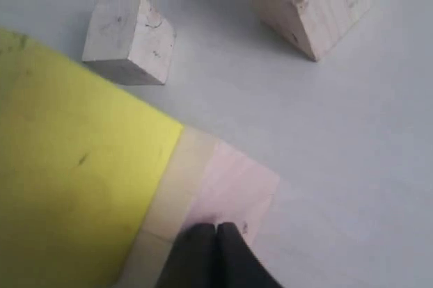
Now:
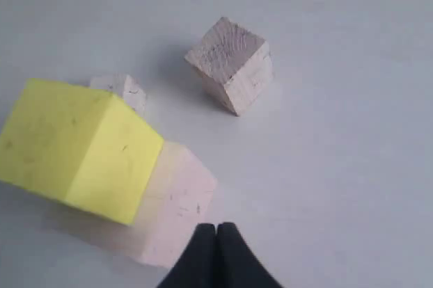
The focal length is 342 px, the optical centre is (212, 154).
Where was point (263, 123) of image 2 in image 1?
[361, 73]
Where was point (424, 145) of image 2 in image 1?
out of view
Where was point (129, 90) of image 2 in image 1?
[146, 23]
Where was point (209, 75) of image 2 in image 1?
out of view
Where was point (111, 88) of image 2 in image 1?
[119, 20]
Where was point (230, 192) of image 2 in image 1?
[298, 187]
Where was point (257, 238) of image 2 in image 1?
[344, 270]
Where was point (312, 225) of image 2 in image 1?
out of view
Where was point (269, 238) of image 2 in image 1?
[364, 271]
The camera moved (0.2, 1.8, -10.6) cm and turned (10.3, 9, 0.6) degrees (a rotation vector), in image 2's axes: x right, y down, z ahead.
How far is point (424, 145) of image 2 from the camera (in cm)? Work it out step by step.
Match in image 1: out of view, so can't triangulate
Estimated depth ≈ 25.1 cm
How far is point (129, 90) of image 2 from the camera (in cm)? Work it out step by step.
Match in image 1: (146, 23)
Lens distortion: small
With the camera's turn undone = (146, 23) rotated by (-10.3, -9, -0.6) degrees = (92, 87)
Parallax in x = 92 − 129 = -37 px
Pixels from centre = 92 − 212 = -120 px
Depth = (focal length × move right − pixels from centre × move ahead) / parallax = (342 × 0.2 − (-120) × (-10.6)) / (-37) = (68.4 − 1272) / (-37) = -1203.6 / (-37) = 32.5 cm
